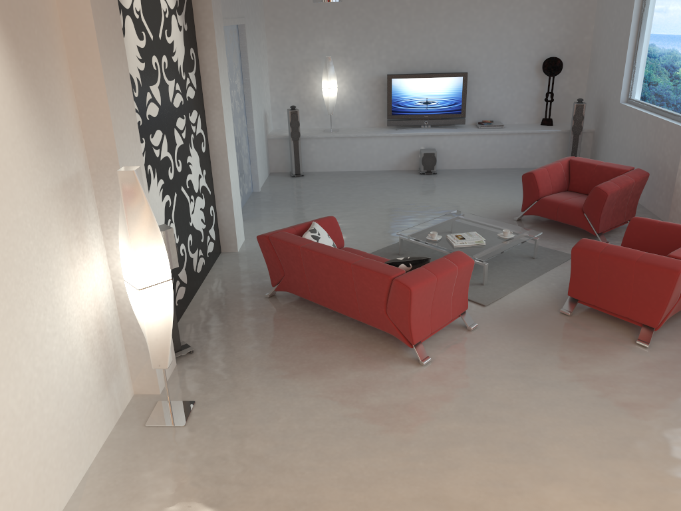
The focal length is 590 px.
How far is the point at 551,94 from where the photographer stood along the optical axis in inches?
394

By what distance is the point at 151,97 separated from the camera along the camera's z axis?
15.9 ft

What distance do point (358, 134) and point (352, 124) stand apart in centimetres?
64

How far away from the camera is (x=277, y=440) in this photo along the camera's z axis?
3898mm

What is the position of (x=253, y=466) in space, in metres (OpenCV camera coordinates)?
(-0.54, 1.32, 3.68)

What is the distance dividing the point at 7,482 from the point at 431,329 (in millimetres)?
3102

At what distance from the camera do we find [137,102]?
4540 mm

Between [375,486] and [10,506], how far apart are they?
76.0 inches

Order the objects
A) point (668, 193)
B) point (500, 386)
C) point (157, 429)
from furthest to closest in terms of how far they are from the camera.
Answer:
point (668, 193) → point (500, 386) → point (157, 429)

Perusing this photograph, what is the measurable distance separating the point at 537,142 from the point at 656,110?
7.50ft

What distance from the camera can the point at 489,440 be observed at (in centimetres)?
383

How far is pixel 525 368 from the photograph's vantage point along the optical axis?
457cm

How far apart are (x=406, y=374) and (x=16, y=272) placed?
279 cm

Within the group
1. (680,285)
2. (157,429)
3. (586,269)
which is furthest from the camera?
(586,269)

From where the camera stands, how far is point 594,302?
5.18m

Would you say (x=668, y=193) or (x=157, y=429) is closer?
(x=157, y=429)

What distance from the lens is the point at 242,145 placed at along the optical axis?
8.60m

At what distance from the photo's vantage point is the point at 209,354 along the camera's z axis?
490 centimetres

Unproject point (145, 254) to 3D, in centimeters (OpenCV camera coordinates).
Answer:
(-119, -1, 361)

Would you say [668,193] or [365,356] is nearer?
[365,356]

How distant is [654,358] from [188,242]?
4.21 metres

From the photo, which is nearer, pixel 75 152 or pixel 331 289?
pixel 75 152

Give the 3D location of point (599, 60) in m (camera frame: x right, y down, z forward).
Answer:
(4.21, -3.16, 9.58)
